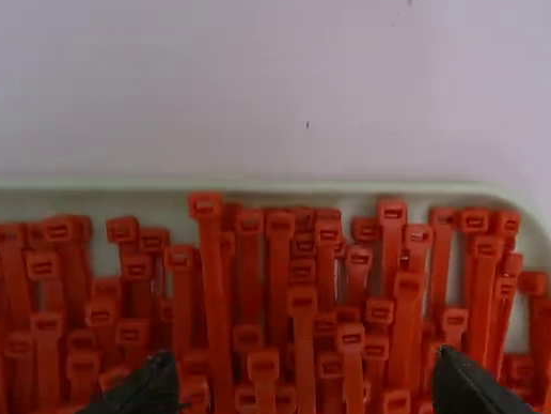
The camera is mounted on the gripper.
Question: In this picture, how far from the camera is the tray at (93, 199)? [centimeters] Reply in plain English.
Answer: The camera sees the tray at (93, 199) at a depth of 14.0 centimeters.

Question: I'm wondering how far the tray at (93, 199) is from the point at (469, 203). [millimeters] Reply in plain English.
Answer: The tray at (93, 199) lies at a distance from the point at (469, 203) of about 129 millimeters.

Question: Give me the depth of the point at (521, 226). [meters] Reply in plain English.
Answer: Relative to the camera, the point at (521, 226) sits at a depth of 0.146 meters.

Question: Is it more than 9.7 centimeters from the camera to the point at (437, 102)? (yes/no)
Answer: yes

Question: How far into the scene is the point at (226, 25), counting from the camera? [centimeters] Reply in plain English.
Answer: Along the camera's viewing axis, the point at (226, 25) is 15.5 centimeters out.

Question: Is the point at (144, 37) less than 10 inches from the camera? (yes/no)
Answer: yes

